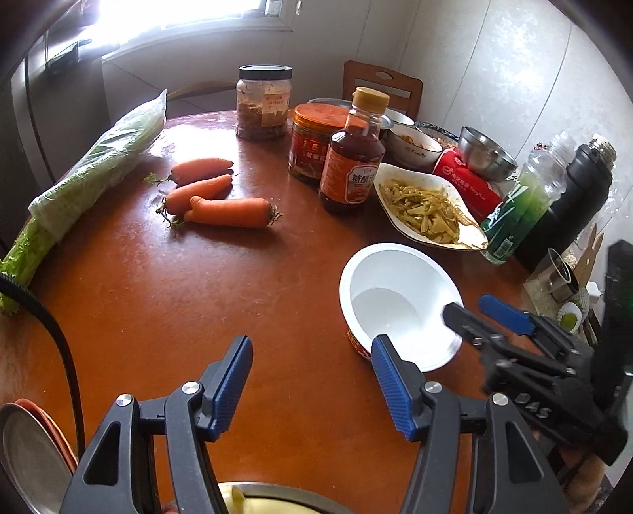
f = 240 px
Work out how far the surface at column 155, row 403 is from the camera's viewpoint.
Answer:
Approximately 67 mm
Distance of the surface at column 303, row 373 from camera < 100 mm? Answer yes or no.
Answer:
No
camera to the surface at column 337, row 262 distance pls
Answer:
Approximately 248 mm
